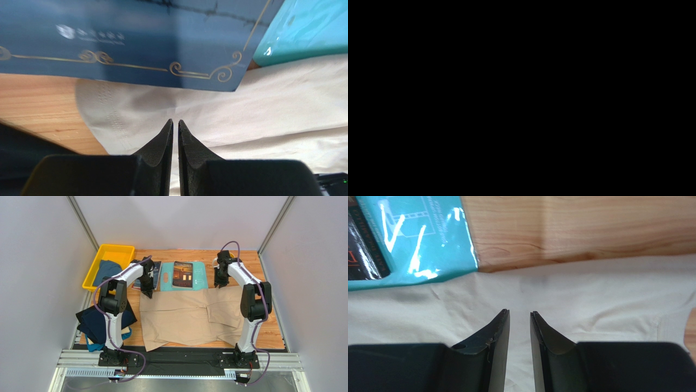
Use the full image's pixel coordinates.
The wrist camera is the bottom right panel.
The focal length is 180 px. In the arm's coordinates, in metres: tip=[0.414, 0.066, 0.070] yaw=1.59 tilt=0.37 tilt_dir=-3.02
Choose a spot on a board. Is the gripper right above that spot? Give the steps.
Board: pixel (425, 236)
Where the gripper would land: (521, 287)
Offset right in the image: about -0.094 m
Offset up in the image: about 0.054 m
Image right, in the arm's axes = (cos(yaw), sin(yaw)) = (cos(1.59), sin(1.59)) = (-0.019, 1.000)
Image up, in the arm's axes = (-sin(yaw), cos(yaw)) = (-1.000, -0.019)
Move = offset right * image right + offset up * image up = -0.094 * (-0.019, 1.000) + 0.054 * (-1.000, -0.019) = (-0.052, -0.095) m
Target = tip + move = (0.414, 0.066) + (-0.052, -0.095) = (0.362, -0.029) m
Length of the move = sqrt((-0.052)^2 + (-0.095)^2) = 0.108 m
Lined up (within 0.02 m)? 0.108 >= 0.02, so no
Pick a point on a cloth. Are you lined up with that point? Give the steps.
Cloth: pixel (593, 290)
Where the gripper would land: (521, 287)
Offset right in the image: about 0.078 m
Offset up in the image: about -0.002 m
Image right, in the arm's axes = (cos(yaw), sin(yaw)) = (cos(1.59), sin(1.59)) = (-0.019, 1.000)
Image up, in the arm's axes = (-sin(yaw), cos(yaw)) = (-1.000, -0.019)
Move = offset right * image right + offset up * image up = 0.078 * (-0.019, 1.000) + (-0.002) * (-1.000, -0.019) = (0.001, 0.078) m
Target = tip + move = (0.414, 0.066) + (0.001, 0.078) = (0.415, 0.144) m
Length of the move = sqrt(0.001^2 + 0.078^2) = 0.078 m
Lined up (within 0.02 m)? 0.078 >= 0.02, so no
